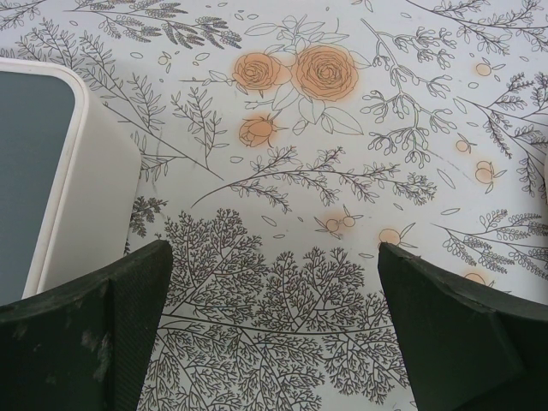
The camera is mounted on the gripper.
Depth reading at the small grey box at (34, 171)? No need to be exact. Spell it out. five inches
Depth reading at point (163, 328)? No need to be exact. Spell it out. six inches
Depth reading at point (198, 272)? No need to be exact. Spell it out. seven inches
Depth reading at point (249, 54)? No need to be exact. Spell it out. eight inches
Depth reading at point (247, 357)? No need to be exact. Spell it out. six inches
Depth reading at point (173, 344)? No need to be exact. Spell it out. six inches
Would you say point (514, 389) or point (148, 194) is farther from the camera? point (148, 194)
